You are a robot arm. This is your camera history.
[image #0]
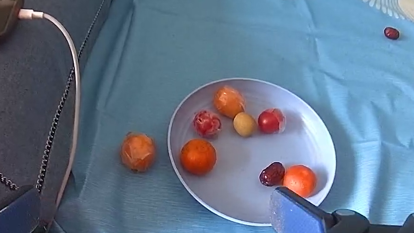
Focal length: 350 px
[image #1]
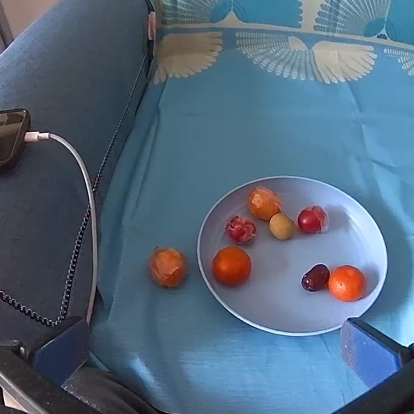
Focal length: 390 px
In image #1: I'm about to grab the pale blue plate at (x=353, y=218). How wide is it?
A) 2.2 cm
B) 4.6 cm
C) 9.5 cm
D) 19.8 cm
D
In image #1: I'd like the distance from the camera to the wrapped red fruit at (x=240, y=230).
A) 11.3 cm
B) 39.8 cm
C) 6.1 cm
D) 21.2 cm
B
